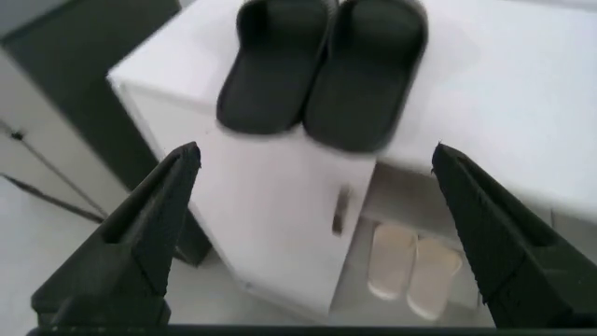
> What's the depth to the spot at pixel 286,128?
29.4cm.
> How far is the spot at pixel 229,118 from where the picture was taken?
30.3cm.
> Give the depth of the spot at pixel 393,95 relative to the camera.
30.3cm.
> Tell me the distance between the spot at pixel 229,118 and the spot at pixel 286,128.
5.8cm.
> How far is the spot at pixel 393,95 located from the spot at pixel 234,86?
16.4cm.
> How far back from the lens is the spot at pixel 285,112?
30.3cm.
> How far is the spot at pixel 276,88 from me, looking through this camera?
31.8cm.
